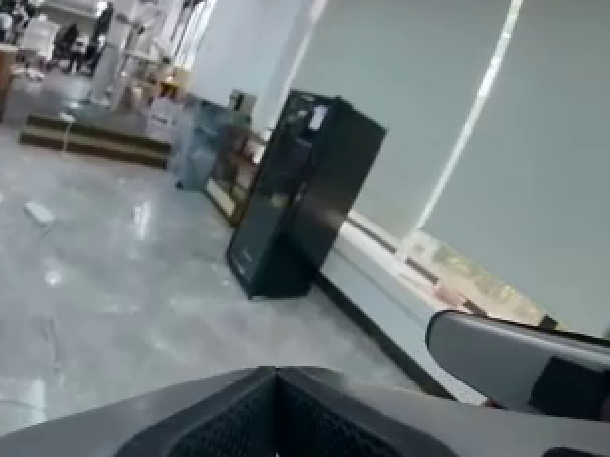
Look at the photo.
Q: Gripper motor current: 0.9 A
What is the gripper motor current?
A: The gripper motor current is 0.9 A.
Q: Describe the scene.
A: This is a tilted view of an indoor room with a shiny, light grey floor. A tall dark cabinet stands near a wall with large pale blinds, and there is clutter in the background at the upper left. Parts of a grey and black gripper show along the bottom and right edges.
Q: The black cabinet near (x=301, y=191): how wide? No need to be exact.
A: 51 centimetres
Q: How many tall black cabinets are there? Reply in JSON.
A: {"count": 1}
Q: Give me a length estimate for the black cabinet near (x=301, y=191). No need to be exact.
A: 103 centimetres
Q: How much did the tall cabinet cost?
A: I can't tell its price from the photo.
